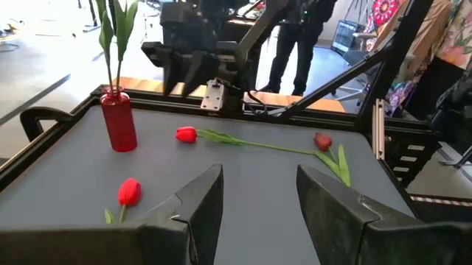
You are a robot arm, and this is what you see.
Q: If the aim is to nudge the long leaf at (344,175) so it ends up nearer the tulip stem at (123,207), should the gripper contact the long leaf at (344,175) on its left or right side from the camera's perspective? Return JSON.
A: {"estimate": "right"}
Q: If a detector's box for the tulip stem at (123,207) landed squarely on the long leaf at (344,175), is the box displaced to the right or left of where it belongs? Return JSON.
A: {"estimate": "right"}
